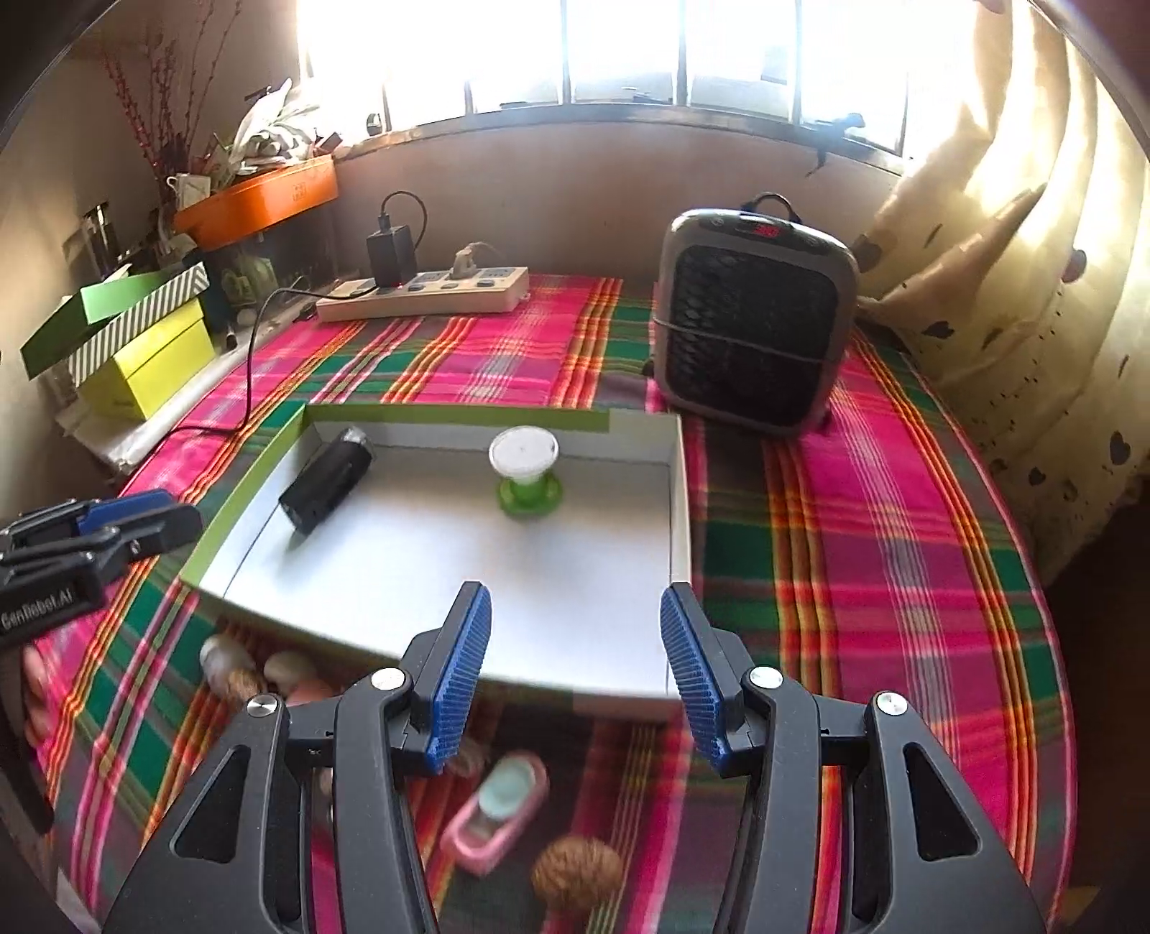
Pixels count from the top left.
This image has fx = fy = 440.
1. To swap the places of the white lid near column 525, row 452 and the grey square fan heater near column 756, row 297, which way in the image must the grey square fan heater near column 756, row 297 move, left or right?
Left.
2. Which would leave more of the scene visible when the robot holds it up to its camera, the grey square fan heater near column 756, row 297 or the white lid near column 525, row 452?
The white lid.
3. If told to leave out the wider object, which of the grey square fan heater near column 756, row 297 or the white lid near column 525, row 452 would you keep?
The white lid.
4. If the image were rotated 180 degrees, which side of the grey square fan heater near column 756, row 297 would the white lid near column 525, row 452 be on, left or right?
Right.
